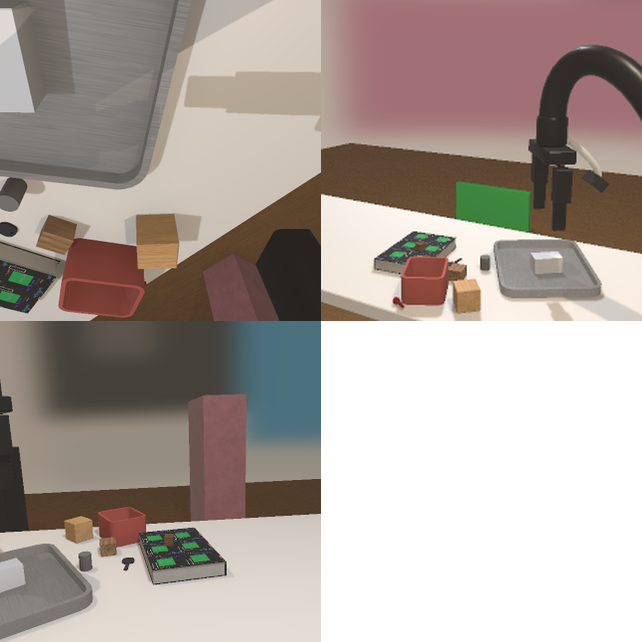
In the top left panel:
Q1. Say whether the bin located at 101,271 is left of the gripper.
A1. yes

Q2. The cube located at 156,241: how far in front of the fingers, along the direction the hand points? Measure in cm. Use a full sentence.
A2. Along the gripper's pointing direction, the cube located at 156,241 lies ahead of the fingertips by 11.6 cm.

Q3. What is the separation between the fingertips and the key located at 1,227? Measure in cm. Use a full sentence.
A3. Measured at the fingertips, my distance to the key located at 1,227 is 27.6 cm.

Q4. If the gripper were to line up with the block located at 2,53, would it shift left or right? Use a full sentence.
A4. To center on the block located at 2,53, the arm must translate left.

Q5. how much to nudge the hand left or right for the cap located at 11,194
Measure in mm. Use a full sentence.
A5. The lateral move that lines the hand up with the cap located at 11,194 is 110 mm left.

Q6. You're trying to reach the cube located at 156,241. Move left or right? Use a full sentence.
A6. With respect to the fingers, the cube located at 156,241 is located on the right.

